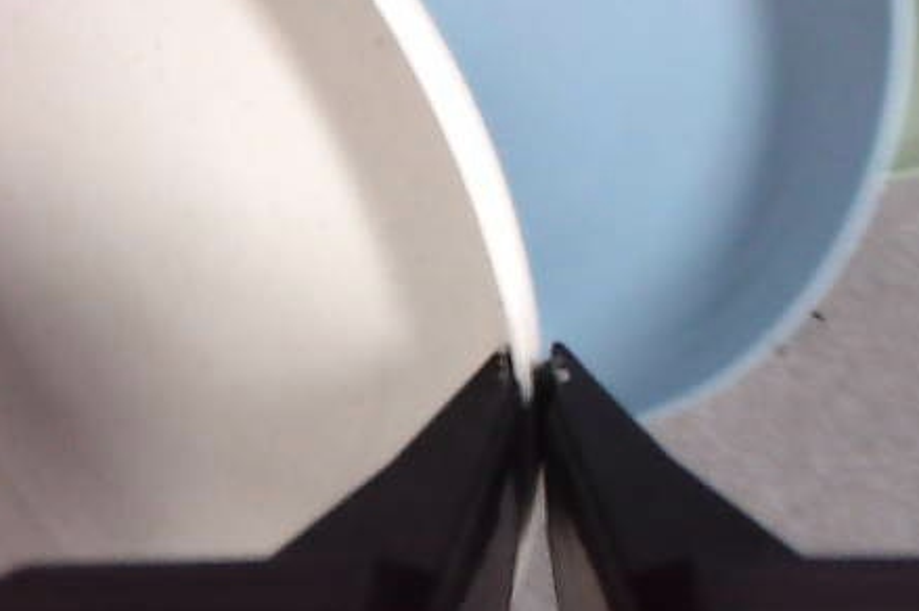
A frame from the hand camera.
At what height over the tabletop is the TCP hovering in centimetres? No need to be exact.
17
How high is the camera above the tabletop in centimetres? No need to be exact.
29
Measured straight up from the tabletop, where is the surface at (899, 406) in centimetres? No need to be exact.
0
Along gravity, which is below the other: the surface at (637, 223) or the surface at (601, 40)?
surface at (637, 223)
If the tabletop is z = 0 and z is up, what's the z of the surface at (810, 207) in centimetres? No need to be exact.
13
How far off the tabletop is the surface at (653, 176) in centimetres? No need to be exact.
10
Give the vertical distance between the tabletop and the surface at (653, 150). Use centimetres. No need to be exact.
10
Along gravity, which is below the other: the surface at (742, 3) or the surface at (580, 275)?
surface at (580, 275)
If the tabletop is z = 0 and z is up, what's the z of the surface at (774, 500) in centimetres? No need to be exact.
0
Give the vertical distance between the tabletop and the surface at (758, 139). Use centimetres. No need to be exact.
13
